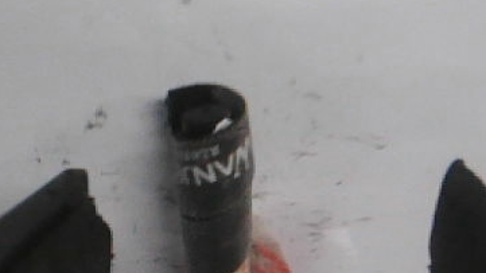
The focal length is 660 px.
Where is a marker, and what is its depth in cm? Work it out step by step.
Position in the image: (207, 114)
Edge pixels: (187, 257), (250, 249)
Size in the image = sqrt((250 - 187)^2 + (257 - 249)^2) = 64 px
True size ≈ 1.6 cm
Depth = focal length * true size / size in the image = 660 * 1.6 / 64 = 16.5 cm
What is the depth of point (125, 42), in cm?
17.2
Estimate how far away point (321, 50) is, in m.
0.176
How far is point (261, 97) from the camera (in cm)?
18.2
